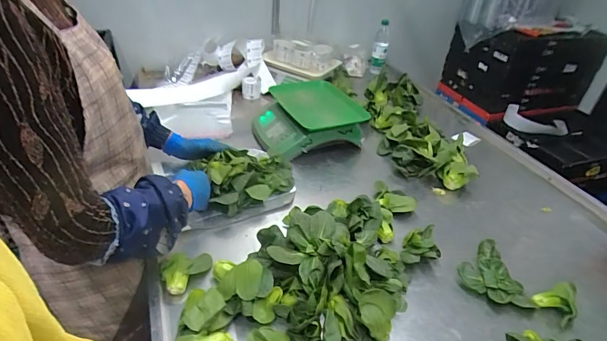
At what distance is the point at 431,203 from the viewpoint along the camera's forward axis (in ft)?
3.149

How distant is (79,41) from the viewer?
521 millimetres

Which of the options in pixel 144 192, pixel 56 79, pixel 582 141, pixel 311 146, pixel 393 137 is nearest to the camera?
pixel 56 79

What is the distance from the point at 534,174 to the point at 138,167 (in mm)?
1053

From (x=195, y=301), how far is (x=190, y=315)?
1.04 inches

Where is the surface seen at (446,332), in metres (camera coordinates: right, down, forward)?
(0.251, 0.285, 0.658)

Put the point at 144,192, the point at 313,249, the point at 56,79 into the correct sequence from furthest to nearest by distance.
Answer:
the point at 313,249, the point at 144,192, the point at 56,79

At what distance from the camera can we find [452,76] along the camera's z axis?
2027 mm

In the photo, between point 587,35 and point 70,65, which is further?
point 587,35

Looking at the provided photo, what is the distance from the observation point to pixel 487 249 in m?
0.756

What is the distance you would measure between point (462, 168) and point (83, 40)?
894mm

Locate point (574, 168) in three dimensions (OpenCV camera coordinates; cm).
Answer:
(109.9, -0.7, 151.9)

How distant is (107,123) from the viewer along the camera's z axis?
572 mm

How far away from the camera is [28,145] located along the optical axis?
42.6 cm

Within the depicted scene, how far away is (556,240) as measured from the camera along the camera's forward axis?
890 millimetres

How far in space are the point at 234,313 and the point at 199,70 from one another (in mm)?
1023

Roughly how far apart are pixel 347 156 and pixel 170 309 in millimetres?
648

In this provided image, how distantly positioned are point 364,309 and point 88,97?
511 millimetres

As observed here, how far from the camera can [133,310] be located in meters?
0.755

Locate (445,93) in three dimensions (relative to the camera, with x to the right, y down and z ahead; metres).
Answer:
(0.738, -0.401, 1.940)

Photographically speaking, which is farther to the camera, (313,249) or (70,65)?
(313,249)

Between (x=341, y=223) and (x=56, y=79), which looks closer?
(x=56, y=79)

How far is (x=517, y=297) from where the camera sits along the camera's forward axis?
0.711 m
